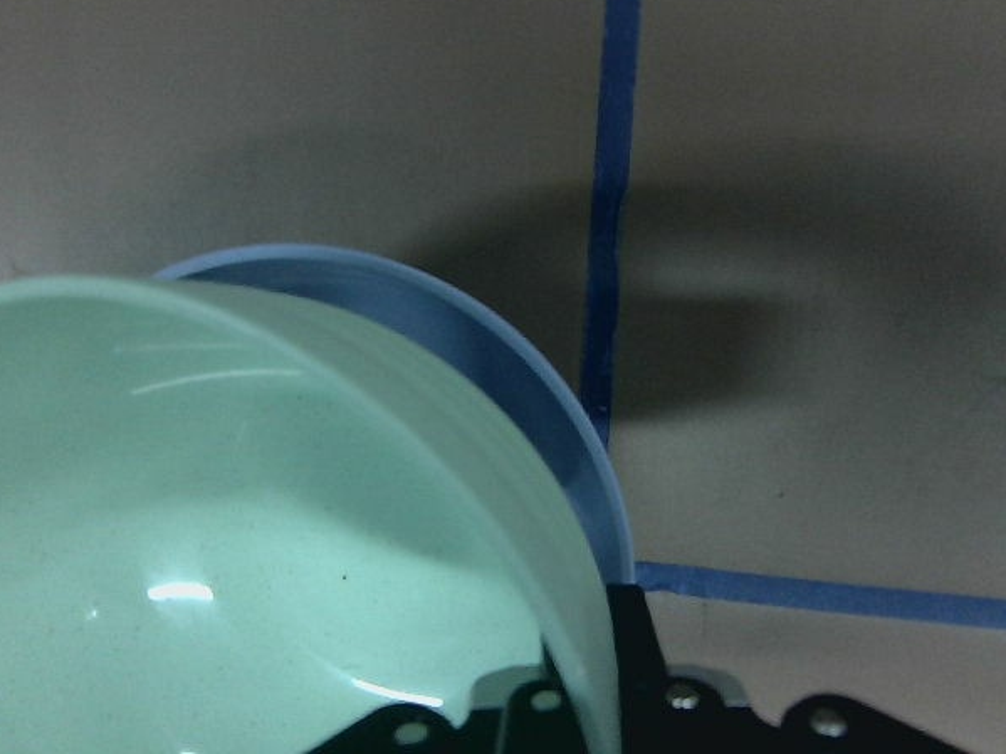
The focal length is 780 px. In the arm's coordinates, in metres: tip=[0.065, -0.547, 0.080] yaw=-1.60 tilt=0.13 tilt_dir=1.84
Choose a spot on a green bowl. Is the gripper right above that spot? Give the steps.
Green bowl: at (242, 519)
Spot straight below the gripper: (605, 495)
Error right in the image ≈ -0.084 m
Error up in the image ≈ 0.016 m (as if seen from straight overhead; perspective puts the point's pixel below the landing spot)
Image right, in the arm's axes = (cos(yaw), sin(yaw)) = (cos(-1.60), sin(-1.60)) = (-0.029, -1.000)
Image up, in the arm's axes = (-sin(yaw), cos(yaw)) = (1.000, -0.029)
Move = error right × image right + error up × image up = -0.084 × (-0.029, -1.000) + 0.016 × (1.000, -0.029) = (0.018, 0.084) m
Goal = tip + move = (0.065, -0.547) + (0.018, 0.084) = (0.083, -0.463) m
Length of the move = √(0.018² + 0.084²) = 0.086 m
Lined up (within 0.02 m)? 0.086 ≥ 0.02, so no
